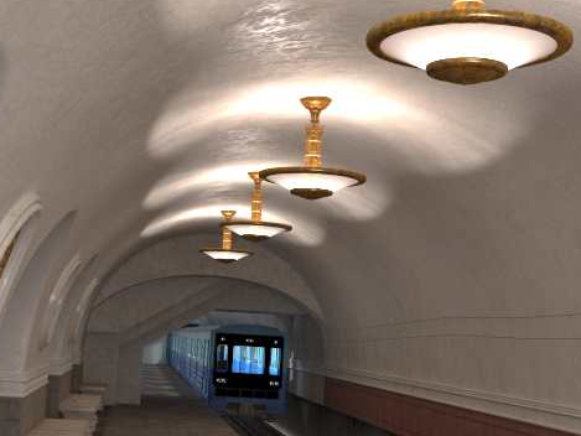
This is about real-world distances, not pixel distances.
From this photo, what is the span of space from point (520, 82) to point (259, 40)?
204 cm

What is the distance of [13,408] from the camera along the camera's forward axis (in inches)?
452

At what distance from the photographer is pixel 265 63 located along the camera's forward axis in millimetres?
8756

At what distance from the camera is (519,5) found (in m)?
7.12

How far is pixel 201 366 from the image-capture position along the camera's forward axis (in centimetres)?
3349

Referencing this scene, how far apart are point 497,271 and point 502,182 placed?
211 centimetres

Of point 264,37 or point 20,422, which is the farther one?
point 20,422

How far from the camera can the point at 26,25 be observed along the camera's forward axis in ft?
14.8

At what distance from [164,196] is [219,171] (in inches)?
45.2

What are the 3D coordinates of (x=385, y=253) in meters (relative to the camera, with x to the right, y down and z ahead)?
(1.42, 0.53, 16.62)

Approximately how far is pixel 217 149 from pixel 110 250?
5820 millimetres

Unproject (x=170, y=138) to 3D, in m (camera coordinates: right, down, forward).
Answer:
(-1.17, -0.78, 10.63)

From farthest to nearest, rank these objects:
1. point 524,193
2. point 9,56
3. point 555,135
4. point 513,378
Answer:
point 513,378, point 524,193, point 555,135, point 9,56

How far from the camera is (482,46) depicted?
530 centimetres

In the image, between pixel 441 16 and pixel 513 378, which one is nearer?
pixel 441 16

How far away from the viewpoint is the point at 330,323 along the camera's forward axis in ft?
79.5

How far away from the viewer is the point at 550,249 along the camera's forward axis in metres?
10.9

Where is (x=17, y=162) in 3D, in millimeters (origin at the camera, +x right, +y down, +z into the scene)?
(-1581, -320, 6280)

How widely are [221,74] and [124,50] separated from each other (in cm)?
241

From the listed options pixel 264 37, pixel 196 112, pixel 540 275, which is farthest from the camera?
pixel 540 275

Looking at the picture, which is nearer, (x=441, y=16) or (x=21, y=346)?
(x=441, y=16)

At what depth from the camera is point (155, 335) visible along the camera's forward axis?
2660cm

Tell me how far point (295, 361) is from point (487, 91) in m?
21.6
